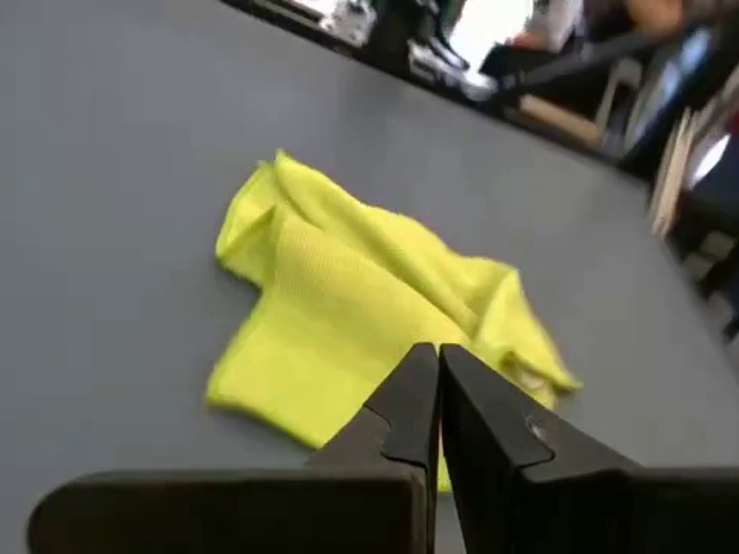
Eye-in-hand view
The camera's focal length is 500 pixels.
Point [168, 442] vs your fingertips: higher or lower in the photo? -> lower
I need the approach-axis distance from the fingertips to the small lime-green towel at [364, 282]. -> 14.2 cm
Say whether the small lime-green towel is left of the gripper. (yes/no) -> yes
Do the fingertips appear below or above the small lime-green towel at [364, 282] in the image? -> below
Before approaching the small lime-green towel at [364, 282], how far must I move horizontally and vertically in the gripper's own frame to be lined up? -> left 2.4 cm, down 3.1 cm
